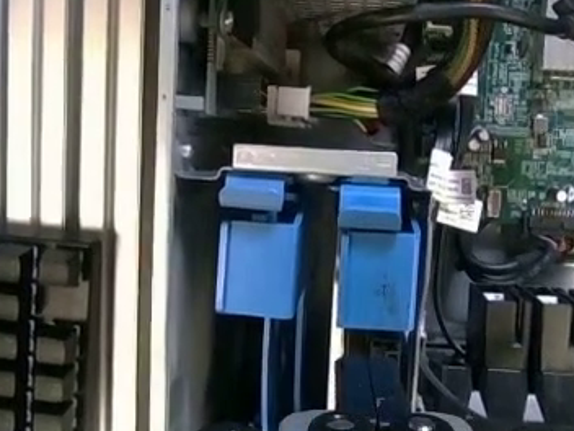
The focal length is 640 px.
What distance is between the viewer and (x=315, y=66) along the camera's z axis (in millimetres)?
304

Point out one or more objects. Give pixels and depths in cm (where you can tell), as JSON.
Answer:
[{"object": "disk", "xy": [379, 273], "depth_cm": 17.4}, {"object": "black cables", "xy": [408, 102]}]

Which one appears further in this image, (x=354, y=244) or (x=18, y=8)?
(x=18, y=8)

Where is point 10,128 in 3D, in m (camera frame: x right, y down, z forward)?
(-0.147, -0.047, 0.346)

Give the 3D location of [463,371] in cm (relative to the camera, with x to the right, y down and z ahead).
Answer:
(6.7, 5.9, 24.0)

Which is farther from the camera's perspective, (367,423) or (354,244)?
(354,244)

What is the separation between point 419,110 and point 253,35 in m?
0.07

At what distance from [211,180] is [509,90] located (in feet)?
0.60

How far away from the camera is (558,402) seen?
0.23 meters

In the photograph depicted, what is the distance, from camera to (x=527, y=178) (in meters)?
0.30

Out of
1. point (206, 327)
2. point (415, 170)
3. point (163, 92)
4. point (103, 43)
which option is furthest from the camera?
point (103, 43)

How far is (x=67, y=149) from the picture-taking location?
13.52 inches

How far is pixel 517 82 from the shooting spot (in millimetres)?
298

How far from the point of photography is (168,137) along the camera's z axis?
0.16 metres

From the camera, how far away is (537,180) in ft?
0.99

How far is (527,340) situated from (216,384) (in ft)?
0.38

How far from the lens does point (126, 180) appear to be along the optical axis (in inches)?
13.42

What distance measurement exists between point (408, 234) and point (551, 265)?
16.4 centimetres
